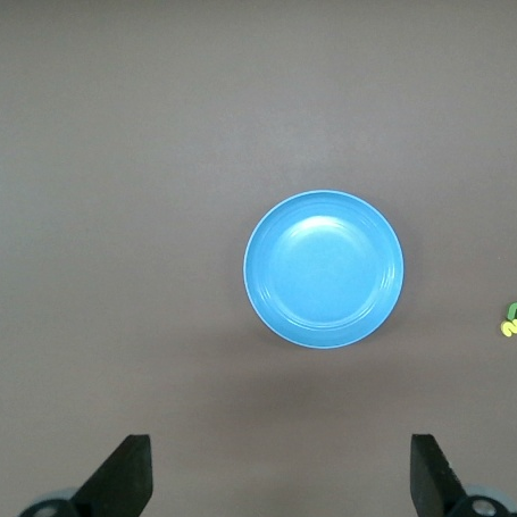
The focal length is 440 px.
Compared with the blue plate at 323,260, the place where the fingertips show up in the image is lower.
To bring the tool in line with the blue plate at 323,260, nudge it right.
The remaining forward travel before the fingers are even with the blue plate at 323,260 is 16.0 in.
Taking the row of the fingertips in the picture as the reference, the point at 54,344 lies above it.
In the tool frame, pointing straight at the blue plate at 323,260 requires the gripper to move up.
